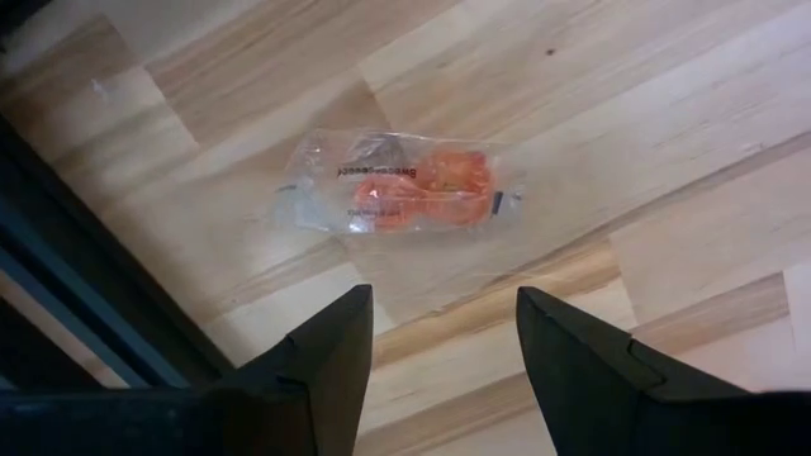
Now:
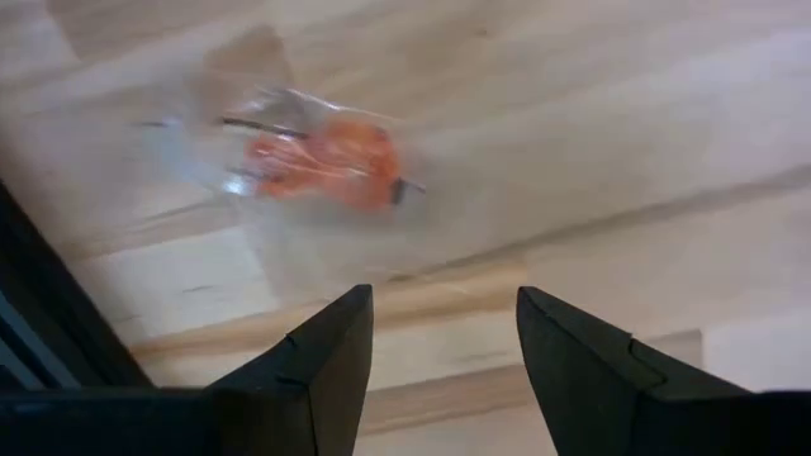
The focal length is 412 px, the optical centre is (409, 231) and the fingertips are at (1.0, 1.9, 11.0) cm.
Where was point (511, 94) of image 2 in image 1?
[582, 97]
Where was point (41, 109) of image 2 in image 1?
[168, 193]
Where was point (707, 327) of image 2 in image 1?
[787, 269]
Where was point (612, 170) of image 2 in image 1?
[678, 146]
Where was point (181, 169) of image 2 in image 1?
[310, 220]
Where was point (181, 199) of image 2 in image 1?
[300, 246]
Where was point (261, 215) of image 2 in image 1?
[372, 247]
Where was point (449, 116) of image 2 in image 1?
[533, 127]
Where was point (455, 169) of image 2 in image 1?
[544, 172]
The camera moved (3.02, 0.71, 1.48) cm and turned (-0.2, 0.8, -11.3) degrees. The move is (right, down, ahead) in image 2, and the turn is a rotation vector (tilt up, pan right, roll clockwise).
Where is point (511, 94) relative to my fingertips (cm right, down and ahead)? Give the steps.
Same point in image 1: (582, 97)
Lens distortion: small
With the camera's turn undone = (582, 97) rotated by (0.2, -0.8, 11.3) degrees = (598, 132)
Parallax in x = 598 - 511 = 87 px
Pixels from centre = 598 - 409 = 189 px
Depth = (focal length * move right - pixels from centre * move ahead) / parallax = (412 * 3.02 - 189 * 1.48) / 87 = (1244.24 - 279.72) / 87 = 964.52 / 87 = 11.1 cm
Right of the camera = (x - centre x) * depth / focal length = (511 - 409) * 11.1 / 412 = 2.7 cm
Down from the camera = (y - centre y) * depth / focal length = (94 - 231) * 11.1 / 412 = -3.7 cm
Offset = (right, down, depth) - fingertips = (2.7, -3.7, 11.1) - (1.0, 1.9, 11.0) = (1.7, -5.6, 0.1) cm
Would closing now pinch that exact spot? no
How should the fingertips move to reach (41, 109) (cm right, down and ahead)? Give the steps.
Same point in image 1: (168, 193)
Lens distortion: small
With the camera's turn undone = (168, 193) rotated by (0.2, -0.8, 11.3) degrees = (173, 144)
Parallax in x = 173 - 41 = 132 px
Pixels from centre = 173 - 409 = -236 px
Depth = (focal length * move right - pixels from centre * move ahead) / parallax = (412 * 3.02 - (-236) * 1.48) / 132 = (1244.24 - (-349.28)) / 132 = 1593.52 / 132 = 12.1 cm
Right of the camera ≈ -11.0 cm
Down from the camera ≈ -3.6 cm
Offset = (right, down, depth) - fingertips = (-11.0, -3.6, 12.1) - (1.0, 1.9, 11.0) = (-12.0, -5.5, 1.1) cm
Would closing now pinch that exact spot? no
